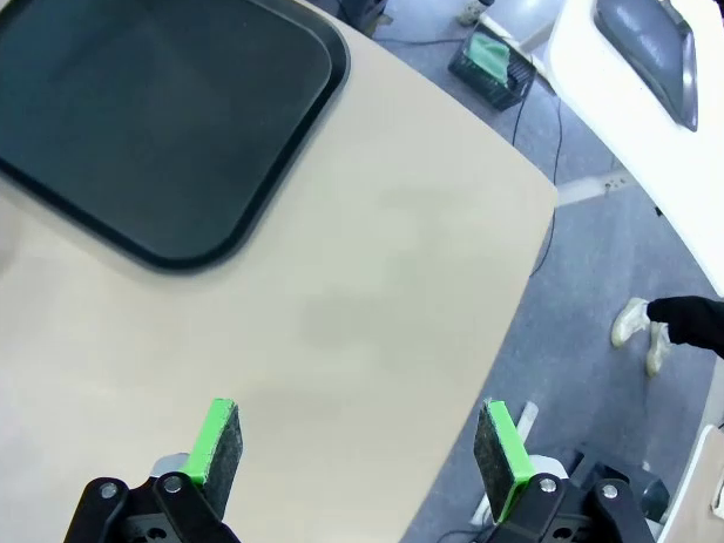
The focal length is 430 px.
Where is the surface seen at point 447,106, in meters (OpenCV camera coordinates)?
(0.083, -0.162, 0.387)

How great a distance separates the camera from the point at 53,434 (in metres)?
0.253

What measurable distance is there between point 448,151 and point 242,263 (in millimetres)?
214

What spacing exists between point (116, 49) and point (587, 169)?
180.7cm

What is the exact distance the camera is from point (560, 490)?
0.270ft

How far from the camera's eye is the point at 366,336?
34.4 centimetres

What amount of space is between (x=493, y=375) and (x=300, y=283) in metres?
1.182

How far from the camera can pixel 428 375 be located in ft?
1.181

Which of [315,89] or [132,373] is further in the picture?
[315,89]

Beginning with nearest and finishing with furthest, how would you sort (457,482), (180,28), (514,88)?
(180,28)
(457,482)
(514,88)

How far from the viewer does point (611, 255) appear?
5.243ft

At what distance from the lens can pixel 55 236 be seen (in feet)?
0.877

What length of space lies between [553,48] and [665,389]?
1.971 m

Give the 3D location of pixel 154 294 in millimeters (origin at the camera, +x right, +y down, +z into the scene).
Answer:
(-156, 17, 292)

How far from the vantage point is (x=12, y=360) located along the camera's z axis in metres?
0.246

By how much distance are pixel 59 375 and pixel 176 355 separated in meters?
0.101

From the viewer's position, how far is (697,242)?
55.9 centimetres

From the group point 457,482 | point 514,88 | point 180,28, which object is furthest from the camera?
point 514,88

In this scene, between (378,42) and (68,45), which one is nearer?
(68,45)

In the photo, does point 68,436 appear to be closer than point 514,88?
Yes

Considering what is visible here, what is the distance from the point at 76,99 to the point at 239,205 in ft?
0.574

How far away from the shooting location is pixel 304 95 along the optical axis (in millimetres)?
338

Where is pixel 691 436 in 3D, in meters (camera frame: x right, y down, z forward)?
(1.926, 0.945, 1.785)
